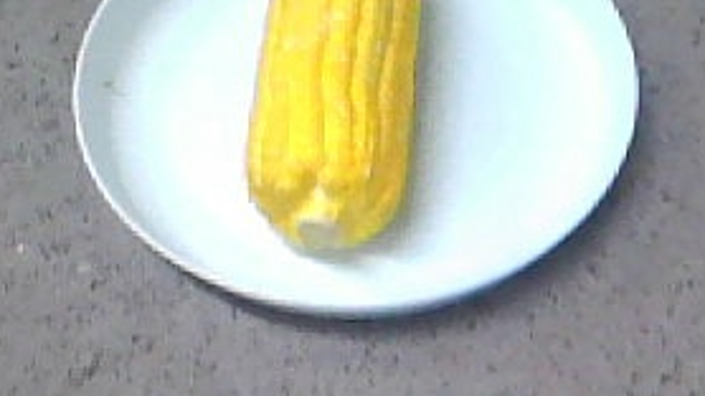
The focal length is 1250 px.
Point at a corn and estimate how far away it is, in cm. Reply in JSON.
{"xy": [333, 105], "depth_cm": 36.8}
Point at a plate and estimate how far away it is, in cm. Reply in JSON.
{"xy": [526, 62], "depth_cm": 44.0}
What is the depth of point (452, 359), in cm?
38.7
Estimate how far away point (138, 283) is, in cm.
39.4
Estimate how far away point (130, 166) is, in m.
0.405
